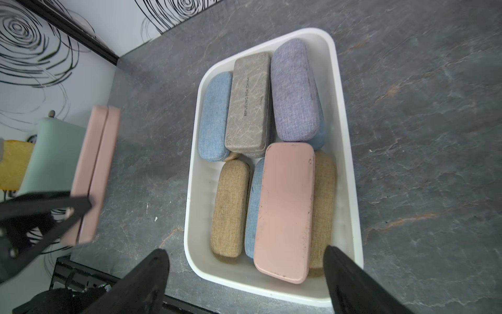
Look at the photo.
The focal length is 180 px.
Q1. Which is more close to camera, the blue case at [213, 151] or the white storage box? Tell me briefly.
A1. The white storage box, it seems.

